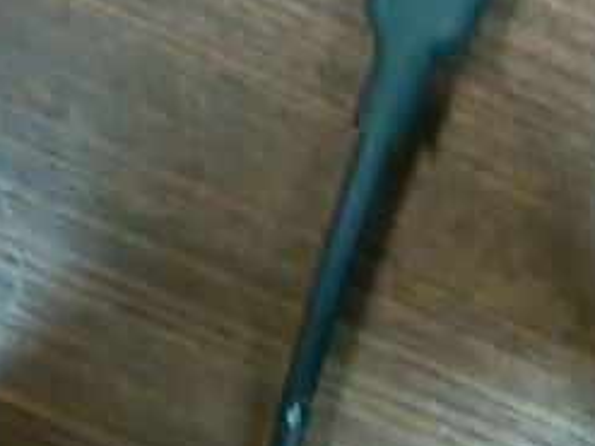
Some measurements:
<question>I want to know how far the point at column 54, row 242 is from the camera. Give it in m. Number only.</question>
<answer>0.093</answer>
<question>I want to know how far the point at column 232, row 285 is from the camera. Give it in m. Number only.</question>
<answer>0.093</answer>
<question>I want to know how far the point at column 116, row 367 is from the camera. Give it in m. Number only.</question>
<answer>0.097</answer>
<question>I want to know how far the point at column 148, row 104 is from the camera. Give it in m. Number only.</question>
<answer>0.088</answer>
<question>I want to know how far the point at column 456, row 324 is from the camera. Give it in m. Number only.</question>
<answer>0.092</answer>
<question>I want to know how far the point at column 470, row 203 is from the camera. Give it in m. Number only.</question>
<answer>0.088</answer>
<question>i need the depth for the point at column 499, row 13
Give it in m. Number only.</question>
<answer>0.082</answer>
